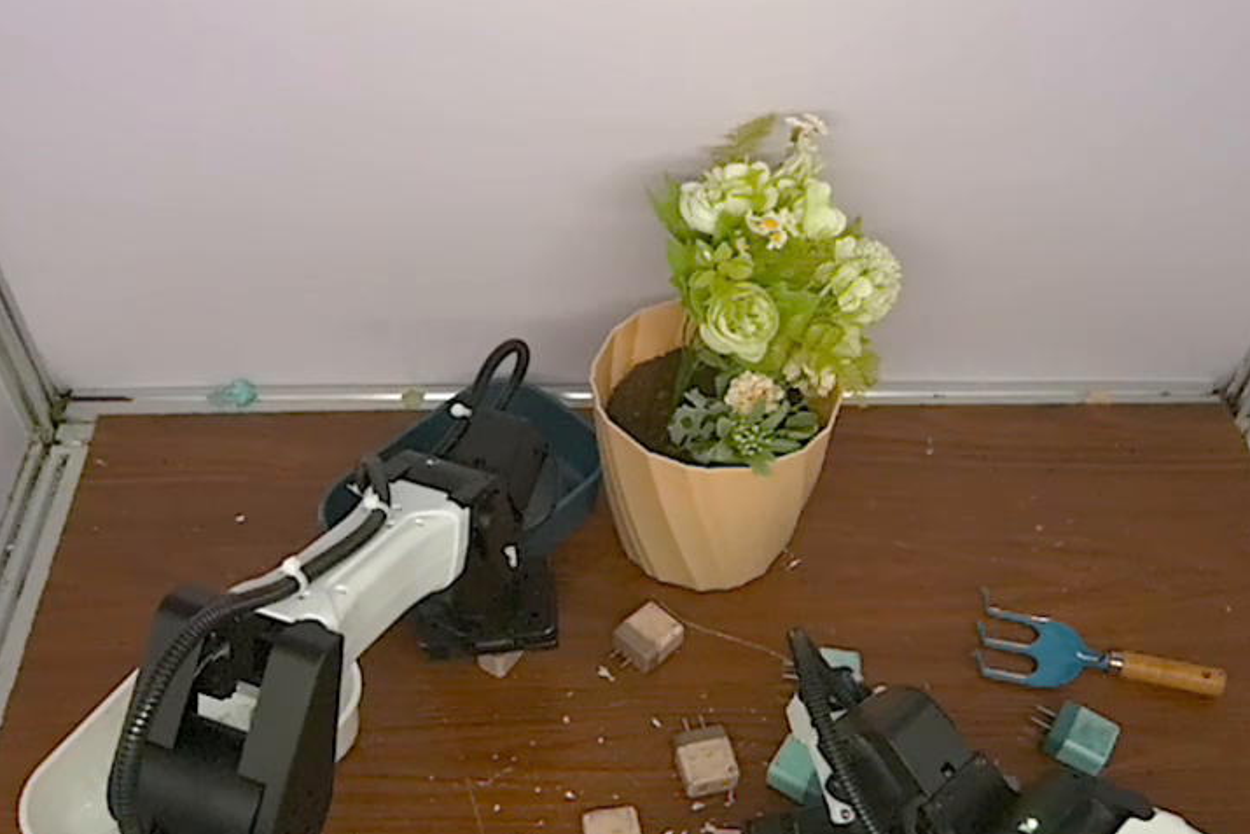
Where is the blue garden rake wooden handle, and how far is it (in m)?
(1062, 654), 1.047 m
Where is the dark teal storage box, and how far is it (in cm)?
(562, 430), 113.8 cm
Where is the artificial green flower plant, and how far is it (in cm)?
(785, 296), 91.9 cm
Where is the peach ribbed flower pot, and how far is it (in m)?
(696, 523), 0.991 m
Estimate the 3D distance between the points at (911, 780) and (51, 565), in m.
0.804
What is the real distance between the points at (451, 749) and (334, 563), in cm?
37.0
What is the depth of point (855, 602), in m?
1.081
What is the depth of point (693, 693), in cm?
102.7
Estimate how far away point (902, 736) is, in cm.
64.7
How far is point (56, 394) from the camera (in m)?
1.272
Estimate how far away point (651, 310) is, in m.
1.039
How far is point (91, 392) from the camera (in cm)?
129.1
